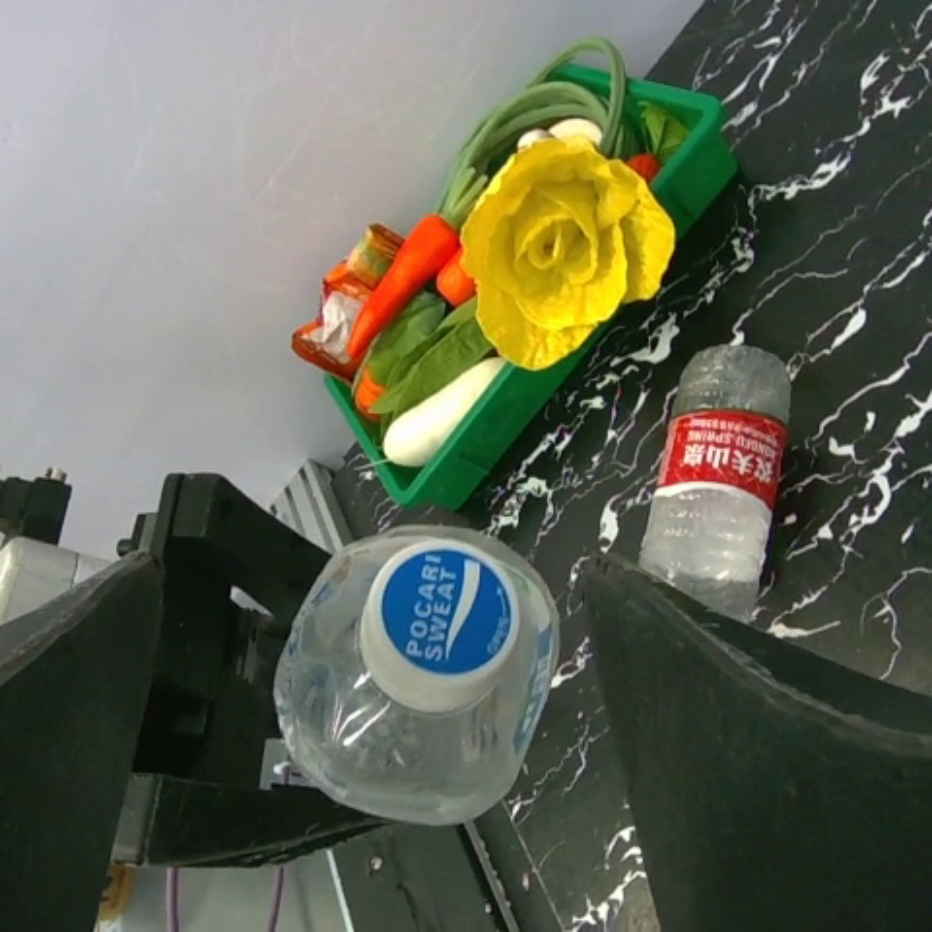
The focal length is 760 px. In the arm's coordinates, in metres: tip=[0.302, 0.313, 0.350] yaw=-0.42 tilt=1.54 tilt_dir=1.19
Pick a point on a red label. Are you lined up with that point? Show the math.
Red label: at (721, 447)
Going straight down, the gripper lands at: (382, 575)
Offset right in the image ≈ -0.014 m, after correcting for the viewing angle (in raw pixels, the point is right of the landing spot)
Offset up in the image ≈ 0.190 m
Image right, in the arm's axes = (cos(yaw), sin(yaw)) = (cos(-0.42), sin(-0.42)) = (0.913, -0.408)
Image up, in the arm's axes = (-sin(yaw), cos(yaw)) = (0.408, 0.913)
Move = offset right · image right + offset up · image up = -0.014 · (0.913, -0.408) + 0.190 · (0.408, 0.913) = (0.065, 0.179) m
Goal = tip + move = (0.302, 0.313) + (0.065, 0.179) = (0.367, 0.492) m
Length of the move = √(0.065² + 0.179²) = 0.190 m
Lined up (within 0.02 m)? 0.190 ≥ 0.02, so no
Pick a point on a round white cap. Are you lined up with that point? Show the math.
Round white cap: at (441, 620)
Going straight down, the gripper lands at: (382, 575)
Offset right in the image ≈ 0.008 m
Offset up in the image ≈ -0.010 m
Image right, in the arm's axes = (cos(yaw), sin(yaw)) = (cos(-0.42), sin(-0.42)) = (0.913, -0.408)
Image up, in the arm's axes = (-sin(yaw), cos(yaw)) = (0.408, 0.913)
Move = offset right · image right + offset up · image up = 0.008 · (0.913, -0.408) + (-0.010) · (0.408, 0.913) = (0.003, -0.012) m
Goal = tip + move = (0.302, 0.313) + (0.003, -0.012) = (0.305, 0.301) m
Length of the move = √(0.003² + (-0.012)²) = 0.012 m
Lined up (within 0.02 m)? 0.012 < 0.02, so yes
